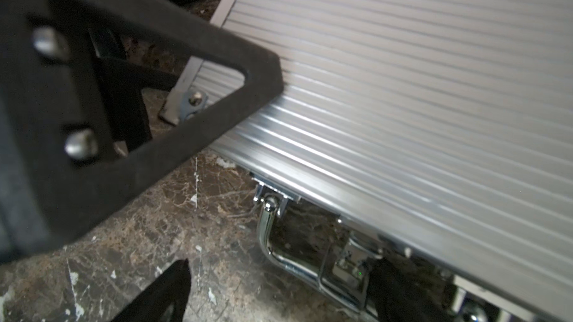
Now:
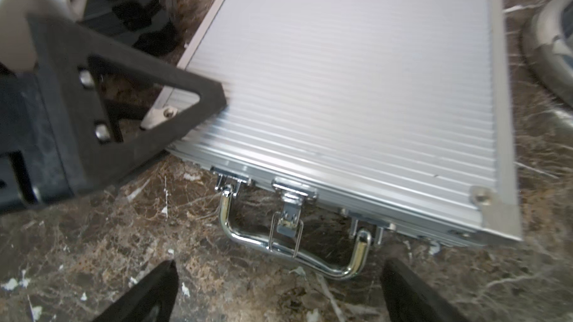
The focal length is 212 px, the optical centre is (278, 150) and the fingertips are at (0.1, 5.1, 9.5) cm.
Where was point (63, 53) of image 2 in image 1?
out of view
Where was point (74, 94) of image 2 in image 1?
[21, 74]
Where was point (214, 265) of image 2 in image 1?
[245, 276]
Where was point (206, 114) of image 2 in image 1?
[252, 108]
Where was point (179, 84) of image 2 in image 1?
[215, 55]
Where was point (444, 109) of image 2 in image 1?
out of view
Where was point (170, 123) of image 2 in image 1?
[196, 122]
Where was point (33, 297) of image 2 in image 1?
[71, 262]
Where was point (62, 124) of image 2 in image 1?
out of view
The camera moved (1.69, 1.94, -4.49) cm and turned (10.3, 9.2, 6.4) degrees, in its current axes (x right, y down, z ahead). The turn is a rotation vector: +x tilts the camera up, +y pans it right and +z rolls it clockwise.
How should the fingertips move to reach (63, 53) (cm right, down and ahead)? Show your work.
In image 1: out of view, so can't triangulate
Depth by eye ~ 8.1 cm
Right of the camera ~ -8.3 cm
Down from the camera ~ -3.5 cm
Offset = (right, down, depth) - fingertips = (-8.3, -3.5, 8.1) - (0.1, 5.1, 9.5) = (-8.4, -8.6, -1.4) cm
If I closed now, would that point be between the fingertips? no
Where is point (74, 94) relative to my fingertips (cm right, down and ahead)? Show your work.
In image 1: (21, 74)
Lens distortion: small
Corrected for the turn = (21, 74) rotated by (-10.3, -9.2, -6.4) degrees = (-76, 138)
Shift in x = -76 - 74 = -150 px
Pixels from centre = -76 - 278 = -354 px
Depth = (focal length * move right - pixels from centre * move ahead) / shift = (212 * 1.69 - (-354) * (-4.49)) / (-150) = (358.28 - 1589.46) / (-150) = -1231.18 / (-150) = 8.2 cm
Right of the camera ~ -7.9 cm
Down from the camera ~ -2.0 cm
Offset = (right, down, depth) - fingertips = (-7.9, -2.0, 8.2) - (0.1, 5.1, 9.5) = (-8.0, -7.1, -1.3) cm
If I closed now, would that point be between the fingertips? no
